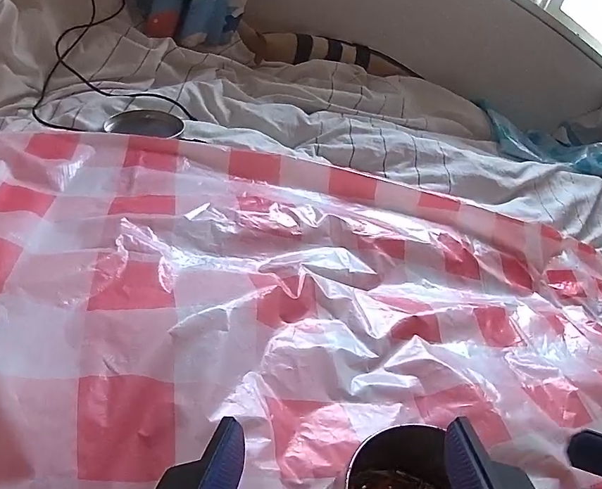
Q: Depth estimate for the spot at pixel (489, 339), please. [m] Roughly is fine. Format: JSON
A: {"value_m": 0.37}
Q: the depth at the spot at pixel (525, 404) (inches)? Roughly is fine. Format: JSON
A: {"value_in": 11}
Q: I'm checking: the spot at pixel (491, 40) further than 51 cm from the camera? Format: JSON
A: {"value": true}
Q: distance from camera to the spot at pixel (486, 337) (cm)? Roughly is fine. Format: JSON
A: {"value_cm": 37}
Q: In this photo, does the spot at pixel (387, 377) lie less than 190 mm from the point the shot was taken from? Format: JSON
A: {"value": false}
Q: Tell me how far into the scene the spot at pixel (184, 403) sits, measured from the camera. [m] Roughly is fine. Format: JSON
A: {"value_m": 0.21}
